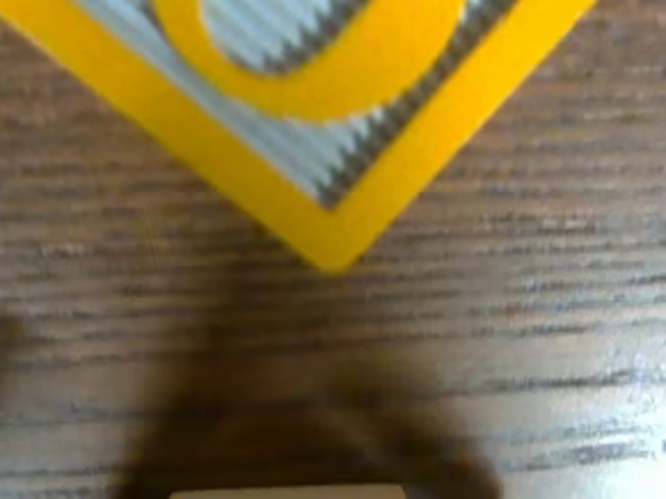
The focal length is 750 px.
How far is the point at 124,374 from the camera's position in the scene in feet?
0.282

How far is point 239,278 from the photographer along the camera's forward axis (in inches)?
3.29

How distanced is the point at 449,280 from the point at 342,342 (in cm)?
1.4

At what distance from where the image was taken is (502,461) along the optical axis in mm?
95

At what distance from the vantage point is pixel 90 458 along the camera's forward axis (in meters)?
0.089

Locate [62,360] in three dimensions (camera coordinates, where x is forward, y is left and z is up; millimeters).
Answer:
(85, 32, -13)

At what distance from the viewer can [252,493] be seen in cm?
9.0

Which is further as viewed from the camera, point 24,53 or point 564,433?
point 564,433

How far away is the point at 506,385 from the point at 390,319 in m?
0.018

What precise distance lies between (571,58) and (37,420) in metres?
0.073

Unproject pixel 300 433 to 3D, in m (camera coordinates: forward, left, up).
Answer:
(0.091, 0.004, -0.023)

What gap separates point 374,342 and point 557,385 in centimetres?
2.4

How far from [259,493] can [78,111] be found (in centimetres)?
5.0

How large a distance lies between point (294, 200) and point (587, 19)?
0.047 meters

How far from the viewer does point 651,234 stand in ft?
0.290

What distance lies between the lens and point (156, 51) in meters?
0.046

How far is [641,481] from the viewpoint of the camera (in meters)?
0.099

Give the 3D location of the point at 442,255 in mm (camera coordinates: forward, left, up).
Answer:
(86, -12, -1)

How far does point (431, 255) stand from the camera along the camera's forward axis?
86 millimetres
